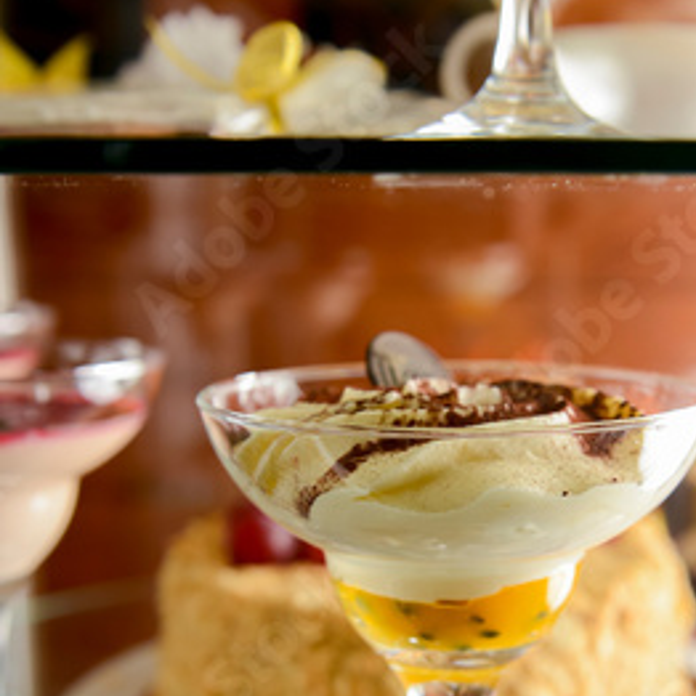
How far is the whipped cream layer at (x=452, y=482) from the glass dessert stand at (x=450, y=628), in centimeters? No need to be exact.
~6 cm.

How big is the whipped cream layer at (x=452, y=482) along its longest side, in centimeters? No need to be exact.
~10 cm.

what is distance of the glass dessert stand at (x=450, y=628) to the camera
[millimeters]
~491 mm.

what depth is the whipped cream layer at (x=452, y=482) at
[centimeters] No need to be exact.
~45 cm.

